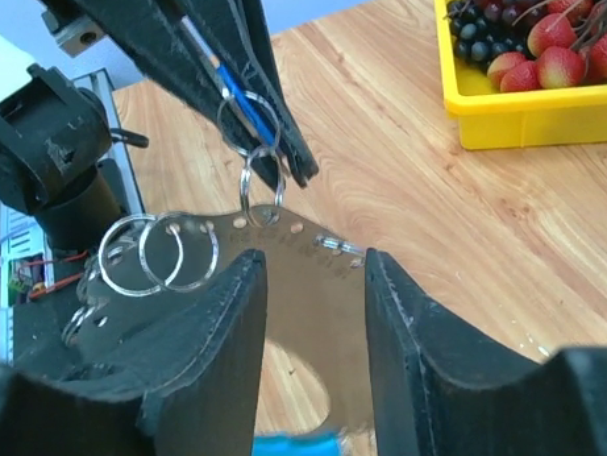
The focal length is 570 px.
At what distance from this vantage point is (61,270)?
472mm

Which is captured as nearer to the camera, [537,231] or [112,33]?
[112,33]

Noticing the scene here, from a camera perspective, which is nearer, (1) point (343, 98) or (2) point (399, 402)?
(2) point (399, 402)

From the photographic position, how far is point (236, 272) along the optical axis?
126 millimetres

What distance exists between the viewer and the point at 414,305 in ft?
0.34

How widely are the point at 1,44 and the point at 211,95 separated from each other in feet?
1.00

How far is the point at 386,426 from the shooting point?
0.10 m

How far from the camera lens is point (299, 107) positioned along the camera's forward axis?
0.59 meters

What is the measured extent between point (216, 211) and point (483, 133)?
0.24 meters

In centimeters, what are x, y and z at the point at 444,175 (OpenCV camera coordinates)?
(12.1, -4.5, 48.0)

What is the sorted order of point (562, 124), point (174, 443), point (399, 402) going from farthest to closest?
point (562, 124) → point (399, 402) → point (174, 443)

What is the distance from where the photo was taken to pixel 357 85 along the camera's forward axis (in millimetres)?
599

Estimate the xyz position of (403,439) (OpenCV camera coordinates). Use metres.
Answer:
(0.014, 0.030, 0.081)

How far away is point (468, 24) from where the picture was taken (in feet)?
1.82

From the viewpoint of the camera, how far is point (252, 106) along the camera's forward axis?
6.46 inches

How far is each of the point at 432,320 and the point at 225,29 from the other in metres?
0.10

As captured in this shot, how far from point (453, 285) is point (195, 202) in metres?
0.24

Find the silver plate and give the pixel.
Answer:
(311,286)
